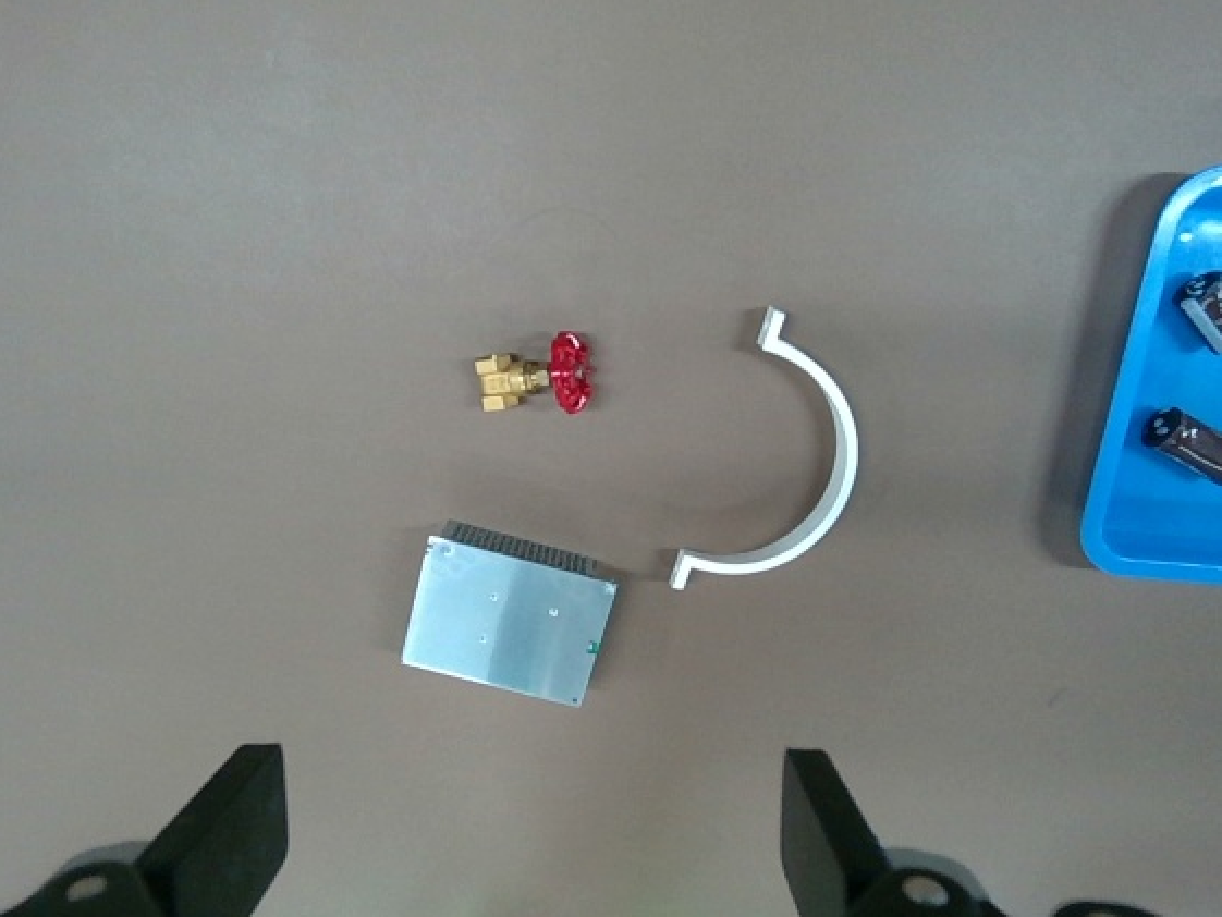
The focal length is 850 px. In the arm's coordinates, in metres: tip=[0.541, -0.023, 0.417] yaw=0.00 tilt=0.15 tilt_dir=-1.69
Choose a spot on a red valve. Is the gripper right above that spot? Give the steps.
Red valve: pixel (567, 369)
Spot straight below the gripper: (581, 422)
Error right in the picture ≈ -0.007 m
Error up in the picture ≈ 0.040 m
Picture right, in the arm's axes = (cos(yaw), sin(yaw)) = (cos(0.00), sin(0.00)) = (1.000, 0.000)
Picture up, in the arm's axes = (-sin(yaw), cos(yaw)) = (0.000, 1.000)
Move = error right * picture right + error up * picture up = -0.007 * (1.000, 0.000) + 0.040 * (0.000, 1.000) = (-0.007, 0.040) m
Goal = tip + move = (0.541, -0.023) + (-0.007, 0.040) = (0.534, 0.017) m
Distance to move = sqrt((-0.007)^2 + 0.040^2) = 0.041 m
Lined up (within 0.02 m)? 0.041 >= 0.02, so no
